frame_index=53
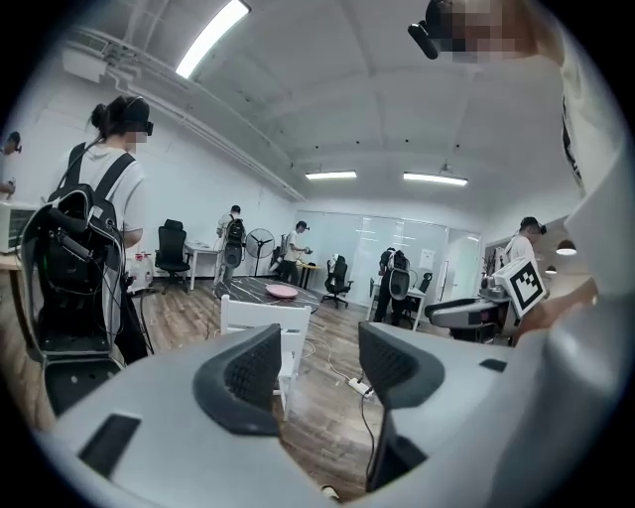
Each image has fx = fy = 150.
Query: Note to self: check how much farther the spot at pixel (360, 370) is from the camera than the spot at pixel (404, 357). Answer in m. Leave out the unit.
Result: 1.20
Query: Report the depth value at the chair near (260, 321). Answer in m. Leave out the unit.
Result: 0.54
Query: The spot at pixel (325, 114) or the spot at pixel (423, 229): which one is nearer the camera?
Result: spot at pixel (325, 114)
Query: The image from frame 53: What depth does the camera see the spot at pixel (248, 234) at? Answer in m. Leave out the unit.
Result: 3.51
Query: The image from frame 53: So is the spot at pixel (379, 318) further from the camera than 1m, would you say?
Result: Yes.
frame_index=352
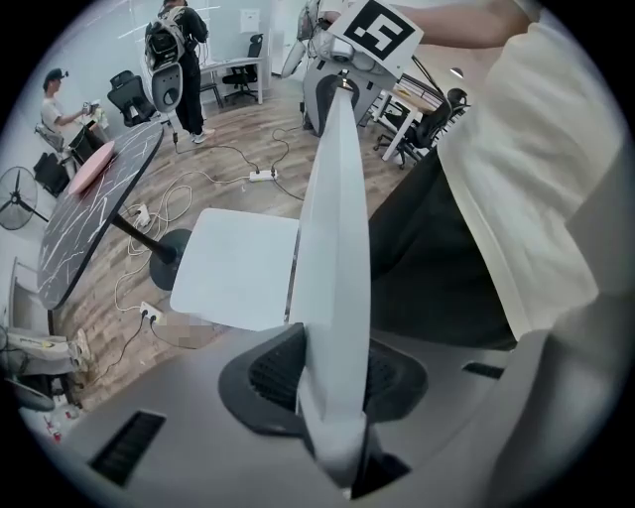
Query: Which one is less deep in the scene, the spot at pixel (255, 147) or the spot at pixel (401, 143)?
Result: spot at pixel (255, 147)
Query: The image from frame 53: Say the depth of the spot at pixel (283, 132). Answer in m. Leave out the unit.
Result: 2.95
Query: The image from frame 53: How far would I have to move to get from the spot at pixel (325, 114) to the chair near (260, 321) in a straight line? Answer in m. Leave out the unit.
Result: 3.45
